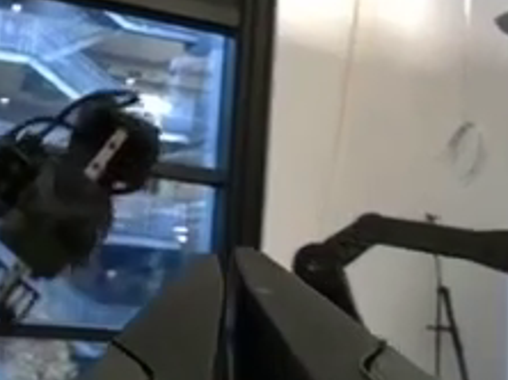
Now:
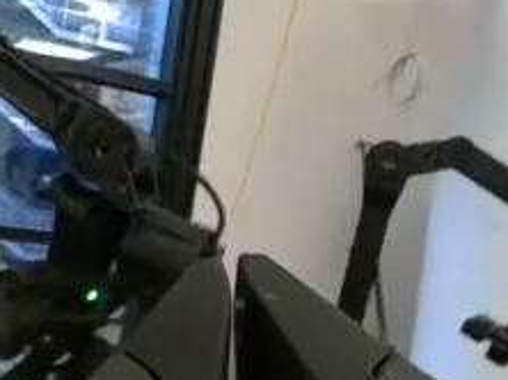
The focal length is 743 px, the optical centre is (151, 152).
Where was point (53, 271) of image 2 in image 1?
hidden
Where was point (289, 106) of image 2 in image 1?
[349, 185]
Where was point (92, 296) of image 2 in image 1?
out of view
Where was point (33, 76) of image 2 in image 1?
moved
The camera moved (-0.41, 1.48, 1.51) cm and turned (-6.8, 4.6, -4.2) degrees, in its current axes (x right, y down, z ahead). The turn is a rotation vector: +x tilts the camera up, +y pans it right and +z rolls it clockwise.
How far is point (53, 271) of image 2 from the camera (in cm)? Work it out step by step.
Match in image 1: hidden, so can't triangulate
Estimated depth ≈ 63.5 cm
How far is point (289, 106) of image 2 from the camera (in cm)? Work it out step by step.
Match in image 1: (349, 185)
Lens distortion: small
Without the rotation = (349, 185) rotated by (6.8, -4.6, 4.2) degrees = (287, 109)
Disparity in y = 109 - 106 = 3 px, too small to triangulate
Estimated depth ≈ 328.2 cm
